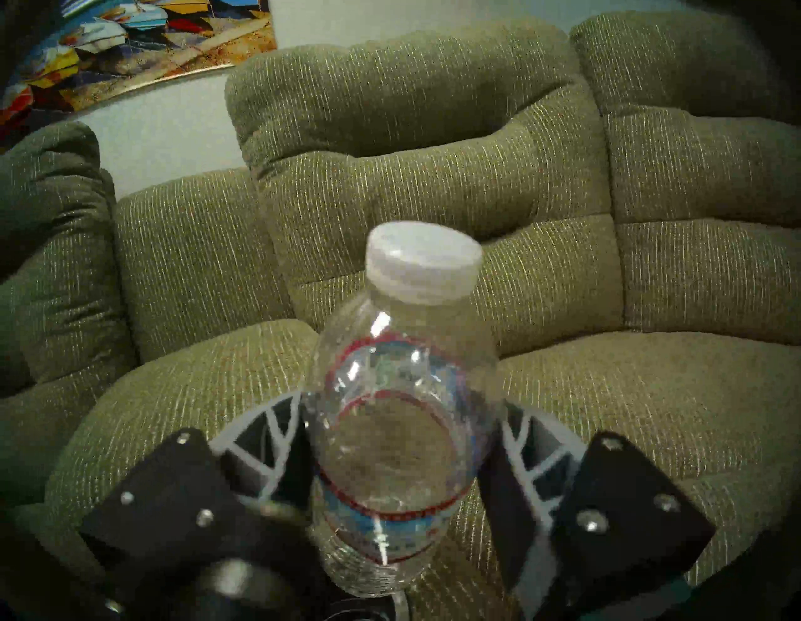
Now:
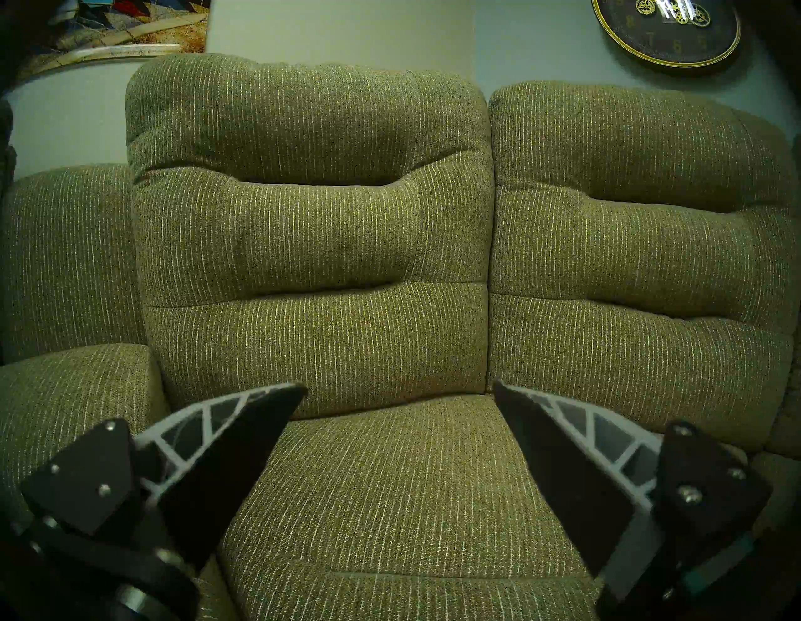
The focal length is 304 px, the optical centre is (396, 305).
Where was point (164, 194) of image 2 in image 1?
[295, 180]
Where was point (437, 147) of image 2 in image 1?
[537, 87]
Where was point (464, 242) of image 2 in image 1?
[585, 173]
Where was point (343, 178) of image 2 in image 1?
[450, 135]
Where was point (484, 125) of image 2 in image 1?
[574, 59]
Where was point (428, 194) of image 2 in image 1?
[540, 132]
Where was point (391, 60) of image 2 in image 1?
[452, 22]
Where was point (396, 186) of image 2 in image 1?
[505, 131]
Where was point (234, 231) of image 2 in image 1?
[365, 202]
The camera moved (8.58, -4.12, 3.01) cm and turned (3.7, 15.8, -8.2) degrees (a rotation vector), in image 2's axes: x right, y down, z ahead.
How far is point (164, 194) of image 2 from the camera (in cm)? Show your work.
Match in image 1: (295, 180)
Lens distortion: too large to triangulate
Depth: about 42.4 cm
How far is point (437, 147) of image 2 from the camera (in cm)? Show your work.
Match in image 1: (537, 87)
Lens distortion: too large to triangulate
Depth: about 55.5 cm
